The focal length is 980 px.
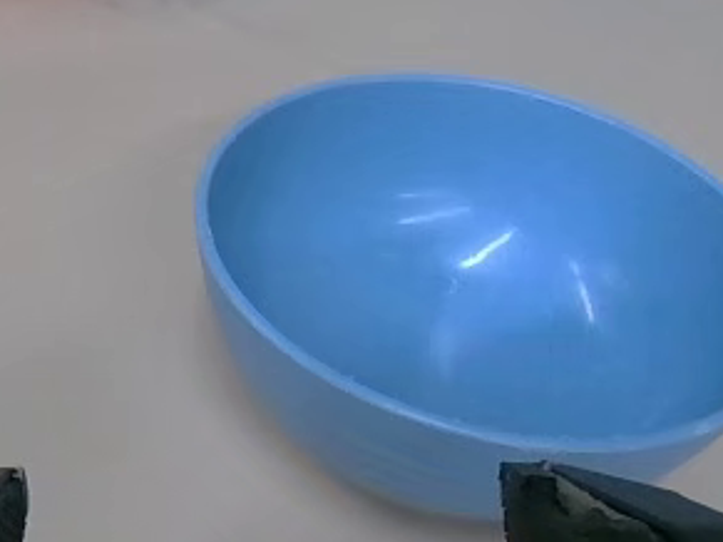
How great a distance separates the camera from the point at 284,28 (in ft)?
1.35

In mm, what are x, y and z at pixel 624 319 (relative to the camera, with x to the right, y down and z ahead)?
(68, 14, 275)

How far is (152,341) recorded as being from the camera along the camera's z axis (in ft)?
0.85

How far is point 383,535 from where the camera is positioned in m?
0.22

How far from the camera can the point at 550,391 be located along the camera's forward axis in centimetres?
26.9

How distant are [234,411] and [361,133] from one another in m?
0.08

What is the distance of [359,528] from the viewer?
22.5cm

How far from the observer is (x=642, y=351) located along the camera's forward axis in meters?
0.27

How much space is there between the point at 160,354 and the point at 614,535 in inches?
7.48

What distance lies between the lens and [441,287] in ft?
0.93

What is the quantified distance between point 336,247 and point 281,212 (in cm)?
2.2

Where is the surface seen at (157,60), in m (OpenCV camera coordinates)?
(-0.078, -0.080, 0.375)

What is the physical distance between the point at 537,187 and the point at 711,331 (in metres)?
0.07

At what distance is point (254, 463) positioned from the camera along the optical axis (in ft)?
0.77

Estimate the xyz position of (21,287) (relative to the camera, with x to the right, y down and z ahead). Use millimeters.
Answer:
(-95, 4, 263)

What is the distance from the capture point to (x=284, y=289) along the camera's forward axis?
0.818 feet
